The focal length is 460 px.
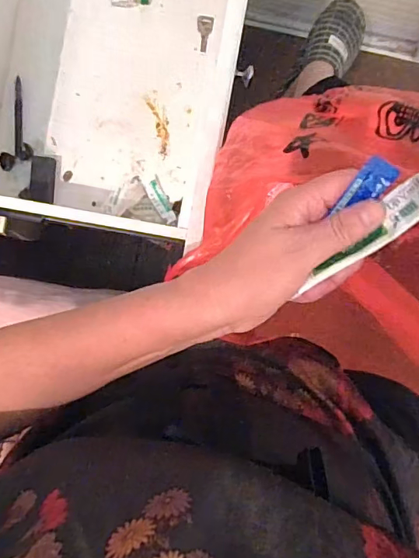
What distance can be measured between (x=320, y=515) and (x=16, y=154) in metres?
0.596

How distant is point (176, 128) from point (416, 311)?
1.463ft

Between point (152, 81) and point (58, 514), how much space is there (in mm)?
575

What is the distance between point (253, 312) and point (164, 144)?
445 millimetres

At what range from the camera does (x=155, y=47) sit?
0.643m

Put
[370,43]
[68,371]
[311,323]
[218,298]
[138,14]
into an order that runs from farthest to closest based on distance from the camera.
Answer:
1. [370,43]
2. [138,14]
3. [311,323]
4. [68,371]
5. [218,298]

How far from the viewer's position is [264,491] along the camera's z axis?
245 millimetres

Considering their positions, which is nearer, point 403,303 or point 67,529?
point 67,529

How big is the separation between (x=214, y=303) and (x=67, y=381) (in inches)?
4.77

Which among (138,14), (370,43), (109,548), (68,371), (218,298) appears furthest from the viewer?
(370,43)

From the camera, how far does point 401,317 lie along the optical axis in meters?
0.335

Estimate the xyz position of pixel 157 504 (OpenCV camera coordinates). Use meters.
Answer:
(-0.025, 0.110, 0.232)

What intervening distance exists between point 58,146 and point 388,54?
81.3cm

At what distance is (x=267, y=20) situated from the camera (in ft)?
3.203

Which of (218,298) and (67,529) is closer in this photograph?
(67,529)

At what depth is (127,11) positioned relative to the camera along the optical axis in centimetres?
63.7

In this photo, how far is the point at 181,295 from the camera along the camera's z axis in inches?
10.93

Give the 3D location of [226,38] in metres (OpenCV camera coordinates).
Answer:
(0.019, -0.265, 0.487)

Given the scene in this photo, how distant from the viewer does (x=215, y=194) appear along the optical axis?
39.8 centimetres

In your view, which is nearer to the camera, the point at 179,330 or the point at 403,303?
the point at 179,330

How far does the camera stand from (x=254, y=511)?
0.239 metres

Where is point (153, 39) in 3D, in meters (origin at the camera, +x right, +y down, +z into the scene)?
(-0.080, -0.345, 0.642)

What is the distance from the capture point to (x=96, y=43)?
0.643 meters
